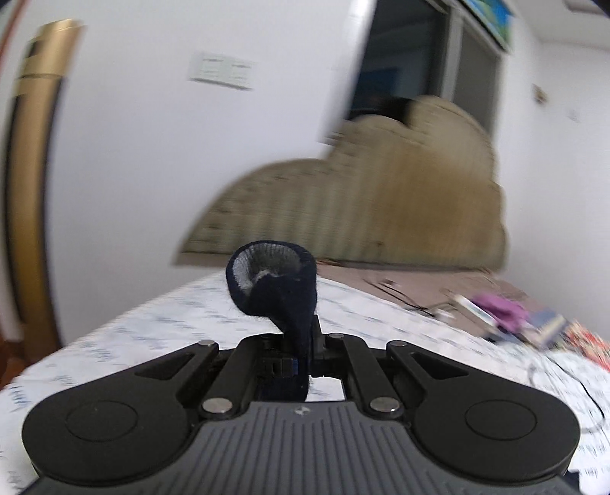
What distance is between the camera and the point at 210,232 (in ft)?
2.480

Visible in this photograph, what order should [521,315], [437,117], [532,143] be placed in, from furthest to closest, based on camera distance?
[532,143] > [437,117] > [521,315]

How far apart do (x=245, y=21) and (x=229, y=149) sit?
1.330 feet

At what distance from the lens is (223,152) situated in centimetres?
72.8

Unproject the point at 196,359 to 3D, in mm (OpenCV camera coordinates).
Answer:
(-32, 32, 78)

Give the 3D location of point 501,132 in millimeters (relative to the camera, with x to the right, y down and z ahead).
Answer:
(1155, -696, 1239)

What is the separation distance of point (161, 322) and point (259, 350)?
372mm

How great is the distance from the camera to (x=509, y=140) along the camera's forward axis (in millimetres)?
1249

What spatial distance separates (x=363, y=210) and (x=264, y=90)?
49.9 centimetres

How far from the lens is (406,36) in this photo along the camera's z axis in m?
1.132

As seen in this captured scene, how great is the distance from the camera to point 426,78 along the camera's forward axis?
1124 mm

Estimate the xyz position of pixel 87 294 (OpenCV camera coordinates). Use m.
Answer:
(-0.643, 0.126, 0.674)

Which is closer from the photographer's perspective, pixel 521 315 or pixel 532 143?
pixel 521 315

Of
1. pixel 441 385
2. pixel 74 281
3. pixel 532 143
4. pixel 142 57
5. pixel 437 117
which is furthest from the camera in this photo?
pixel 532 143

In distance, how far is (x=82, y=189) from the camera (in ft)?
1.916

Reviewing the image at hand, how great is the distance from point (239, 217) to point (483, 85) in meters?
1.487

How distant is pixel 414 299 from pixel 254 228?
1.860 ft

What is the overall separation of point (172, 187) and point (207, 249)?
0.200 metres

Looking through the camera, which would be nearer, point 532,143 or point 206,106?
point 206,106

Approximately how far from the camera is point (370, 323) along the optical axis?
564 mm

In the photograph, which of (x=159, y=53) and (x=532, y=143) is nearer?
(x=159, y=53)

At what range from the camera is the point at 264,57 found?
0.675 meters

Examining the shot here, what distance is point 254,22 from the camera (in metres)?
0.617
